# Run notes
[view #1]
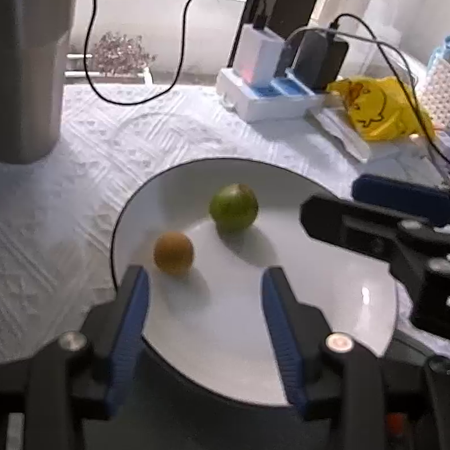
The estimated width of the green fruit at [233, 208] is 3.2 centimetres.
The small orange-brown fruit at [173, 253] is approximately 2.3 centimetres in width.
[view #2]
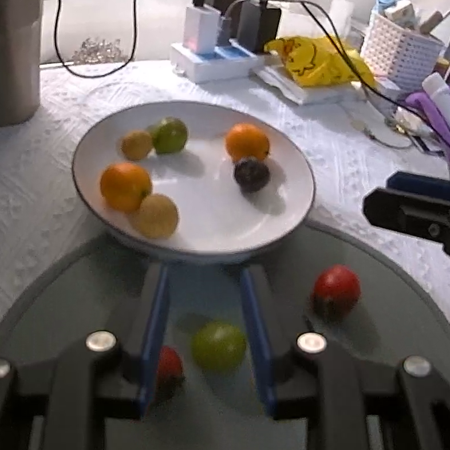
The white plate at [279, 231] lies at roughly 22.0 centimetres from the camera.
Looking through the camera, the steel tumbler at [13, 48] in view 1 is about 18.1 centimetres away.
